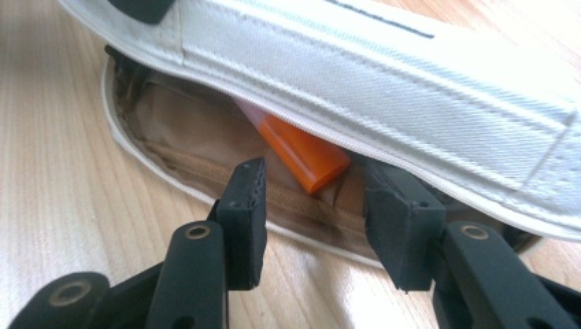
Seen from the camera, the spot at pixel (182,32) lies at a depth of 4.0 inches.
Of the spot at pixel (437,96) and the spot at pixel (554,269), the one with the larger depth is the spot at pixel (554,269).
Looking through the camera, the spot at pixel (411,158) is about 3.3 inches away.
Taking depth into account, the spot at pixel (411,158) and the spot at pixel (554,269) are 4.4 inches apart.
